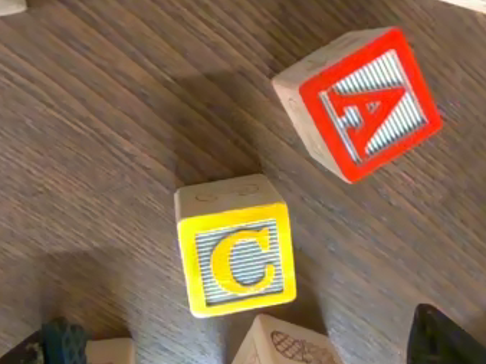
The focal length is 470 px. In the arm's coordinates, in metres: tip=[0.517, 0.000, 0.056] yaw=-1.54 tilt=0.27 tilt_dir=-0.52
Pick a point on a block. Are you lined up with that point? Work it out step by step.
Block: at (232, 210)
Where the gripper would land: (211, 275)
Gap right in the image ≈ 0.006 m
Gap up in the image ≈ 0.018 m
Image right, in the arm's axes = (cos(yaw), sin(yaw)) = (cos(-1.54), sin(-1.54)) = (0.031, -1.000)
Image up, in the arm's axes = (-sin(yaw), cos(yaw)) = (1.000, 0.031)
Move = gap right × image right + gap up × image up = 0.006 × (0.031, -1.000) + 0.018 × (1.000, 0.031) = (0.018, -0.005) m
Target = tip + move = (0.517, 0.000) + (0.018, -0.005) = (0.535, -0.005) m
Distance to move = √(0.018² + (-0.005)²) = 0.019 m
Lined up (within 0.02 m)? 0.019 < 0.02, so yes
